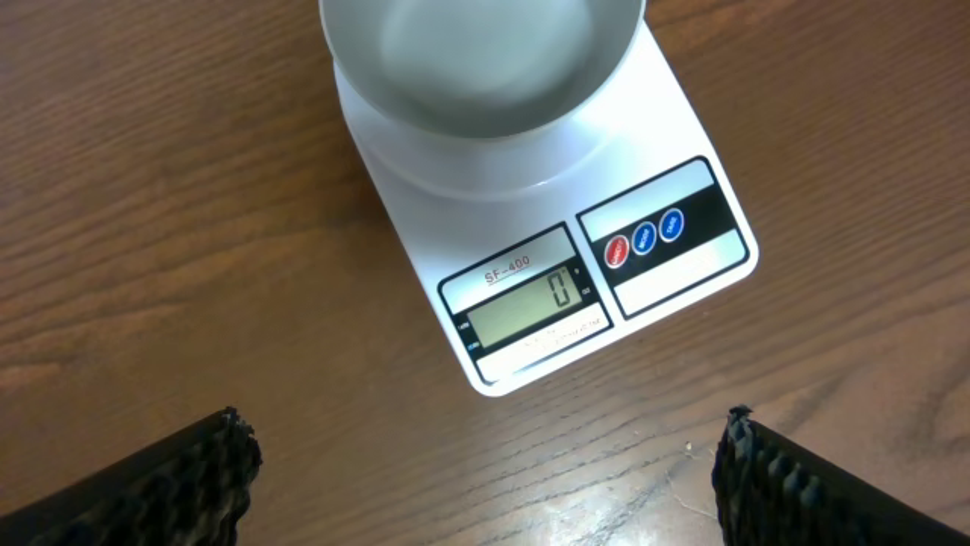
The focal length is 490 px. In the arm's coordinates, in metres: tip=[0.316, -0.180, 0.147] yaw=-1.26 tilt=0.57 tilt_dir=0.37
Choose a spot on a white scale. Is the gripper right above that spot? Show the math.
White scale: at (573, 229)
Spot straight below the gripper: (497, 378)
Error right in the picture ≈ 0.036 m
Error up in the picture ≈ 0.069 m
Picture right, in the arm's axes = (cos(yaw), sin(yaw)) = (cos(-1.26), sin(-1.26)) = (0.306, -0.952)
Picture up, in the arm's axes = (-sin(yaw), cos(yaw)) = (0.952, 0.306)
Move = error right · picture right + error up · picture up = 0.036 · (0.306, -0.952) + 0.069 · (0.952, 0.306) = (0.077, -0.013) m
Goal = tip + move = (0.316, -0.180) + (0.077, -0.013) = (0.393, -0.193) m
Length of the move = √(0.077² + (-0.013)²) = 0.078 m
Lined up (within 0.02 m)? 0.078 ≥ 0.02, so no
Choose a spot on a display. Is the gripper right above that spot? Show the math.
Display: at (547, 294)
Spot straight below the gripper: (497, 378)
Error right in the picture ≈ 0.024 m
Error up in the picture ≈ 0.039 m
Picture right, in the arm's axes = (cos(yaw), sin(yaw)) = (cos(-1.26), sin(-1.26)) = (0.306, -0.952)
Picture up, in the arm's axes = (-sin(yaw), cos(yaw)) = (0.952, 0.306)
Move = error right · picture right + error up · picture up = 0.024 · (0.306, -0.952) + 0.039 · (0.952, 0.306) = (0.044, -0.011) m
Goal = tip + move = (0.316, -0.180) + (0.044, -0.011) = (0.360, -0.191) m
Length of the move = √(0.044² + (-0.011)²) = 0.045 m
Lined up (within 0.02 m)? 0.045 ≥ 0.02, so no
